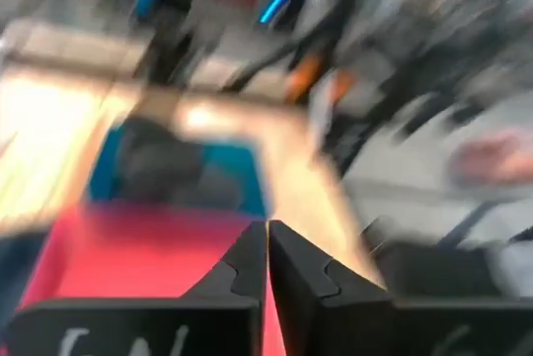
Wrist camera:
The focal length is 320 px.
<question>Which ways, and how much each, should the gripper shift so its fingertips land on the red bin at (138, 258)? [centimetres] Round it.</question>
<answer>15 centimetres left / 19 centimetres down / 28 centimetres forward</answer>
